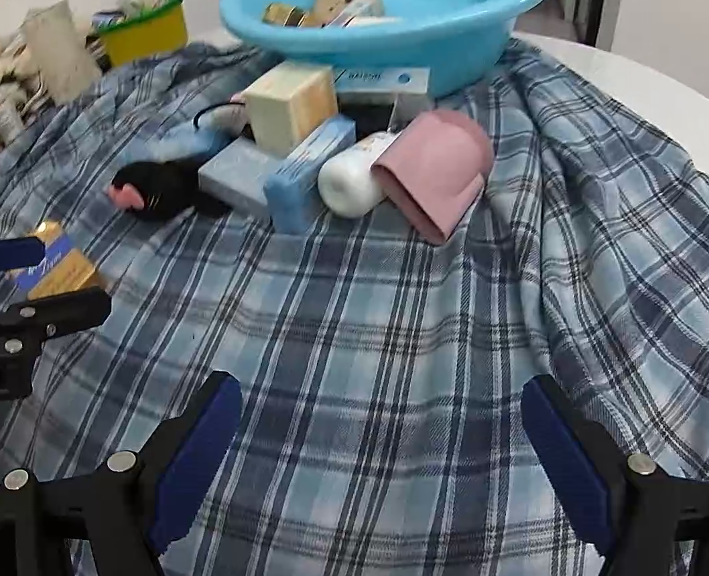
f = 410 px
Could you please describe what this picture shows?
A robot gripper is held over a table covered with a plaid cloth, on which small boxes, a white bottle-like item, a pink object and a black item lie in front of a blue basin.
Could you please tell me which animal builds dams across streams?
The beaver
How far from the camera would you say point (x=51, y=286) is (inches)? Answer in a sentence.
It's 9 in away.
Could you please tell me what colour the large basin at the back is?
The basin is light blue.
